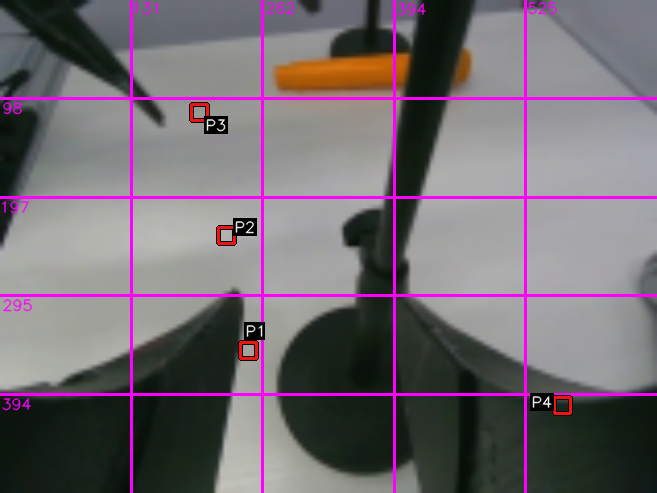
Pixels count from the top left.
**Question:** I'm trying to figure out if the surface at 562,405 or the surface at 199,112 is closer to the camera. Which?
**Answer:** The surface at 562,405

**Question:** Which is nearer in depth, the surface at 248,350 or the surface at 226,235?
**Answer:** The surface at 248,350

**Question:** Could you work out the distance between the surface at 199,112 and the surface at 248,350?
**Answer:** 31 cm

